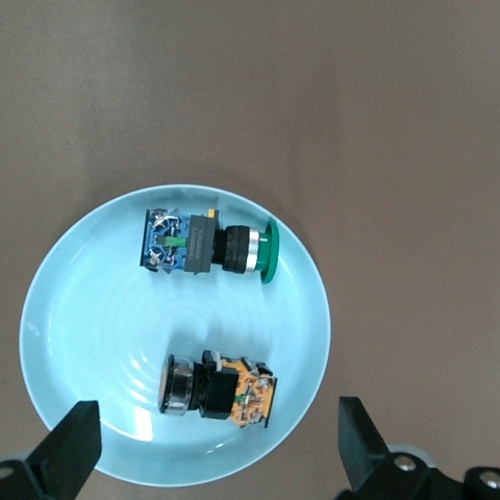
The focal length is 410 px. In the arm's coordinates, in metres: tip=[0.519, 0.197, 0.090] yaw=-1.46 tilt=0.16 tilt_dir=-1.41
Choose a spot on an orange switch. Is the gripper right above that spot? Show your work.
Orange switch: pixel (219, 389)
Where the gripper would land: (206, 338)
Offset right in the picture ≈ 0.006 m
Offset up in the picture ≈ -0.023 m
Picture right, in the arm's axes = (cos(yaw), sin(yaw)) = (cos(-1.46), sin(-1.46)) = (0.111, -0.994)
Picture up, in the arm's axes = (-sin(yaw), cos(yaw)) = (0.994, 0.111)
Move = offset right · picture right + offset up · picture up = 0.006 · (0.111, -0.994) + (-0.023) · (0.994, 0.111) = (-0.022, -0.009) m
Goal = tip + move = (0.519, 0.197) + (-0.022, -0.009) = (0.497, 0.188) m
Distance to move = √((-0.022)² + (-0.009)²) = 0.024 m
Lined up (within 0.02 m)? 0.024 ≥ 0.02, so no
